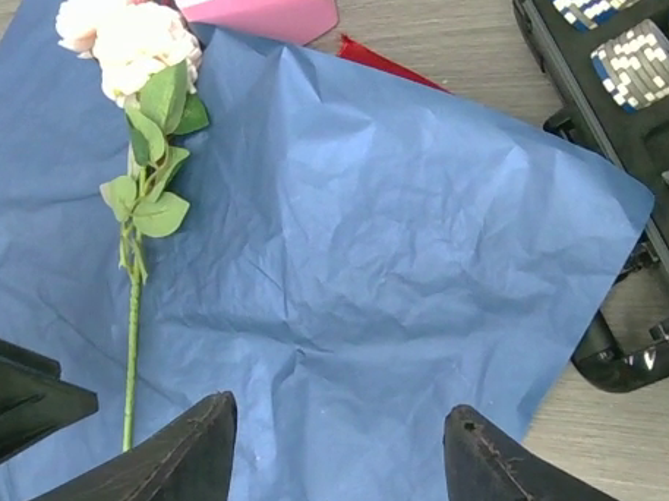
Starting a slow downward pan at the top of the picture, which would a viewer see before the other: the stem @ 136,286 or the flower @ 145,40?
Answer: the flower
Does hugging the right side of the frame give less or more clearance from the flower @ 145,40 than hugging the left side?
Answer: more
